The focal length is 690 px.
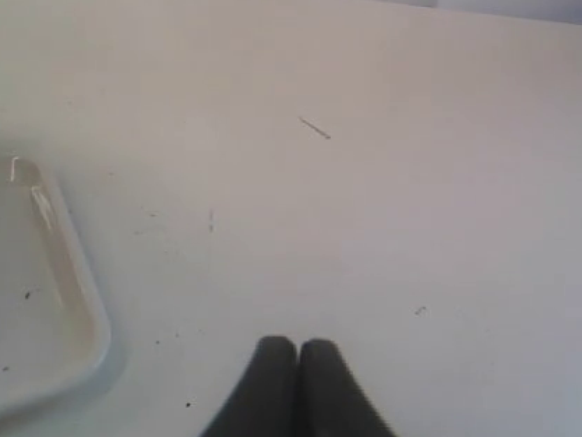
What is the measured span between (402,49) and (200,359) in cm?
35.9

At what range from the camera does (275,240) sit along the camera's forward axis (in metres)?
0.38

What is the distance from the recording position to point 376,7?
64.7 cm

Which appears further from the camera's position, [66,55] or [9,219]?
[66,55]

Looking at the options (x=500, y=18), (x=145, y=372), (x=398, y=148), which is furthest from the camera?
(x=500, y=18)

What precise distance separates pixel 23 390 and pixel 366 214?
203 mm

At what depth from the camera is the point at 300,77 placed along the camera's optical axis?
0.53m

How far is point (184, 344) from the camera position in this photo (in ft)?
1.06

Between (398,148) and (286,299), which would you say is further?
(398,148)

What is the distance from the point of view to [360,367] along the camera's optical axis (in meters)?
0.32

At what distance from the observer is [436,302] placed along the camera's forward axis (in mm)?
346

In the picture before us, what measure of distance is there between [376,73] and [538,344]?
0.922ft

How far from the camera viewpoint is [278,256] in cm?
37.1

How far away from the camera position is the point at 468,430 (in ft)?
0.95

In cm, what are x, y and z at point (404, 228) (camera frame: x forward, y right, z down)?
(39.2, 6.4, 0.6)

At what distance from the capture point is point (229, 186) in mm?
421

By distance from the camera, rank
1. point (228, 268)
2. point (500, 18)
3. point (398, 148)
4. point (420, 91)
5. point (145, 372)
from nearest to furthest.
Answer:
point (145, 372) < point (228, 268) < point (398, 148) < point (420, 91) < point (500, 18)

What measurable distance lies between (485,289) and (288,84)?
24.3 cm

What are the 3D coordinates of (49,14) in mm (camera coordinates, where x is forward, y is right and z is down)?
(619, -217, -183)

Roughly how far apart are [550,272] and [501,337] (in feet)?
0.19

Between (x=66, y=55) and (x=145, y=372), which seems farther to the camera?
(x=66, y=55)

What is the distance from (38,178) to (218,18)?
10.58 inches

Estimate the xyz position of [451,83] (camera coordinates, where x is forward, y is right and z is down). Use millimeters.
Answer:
(532, 125, -105)
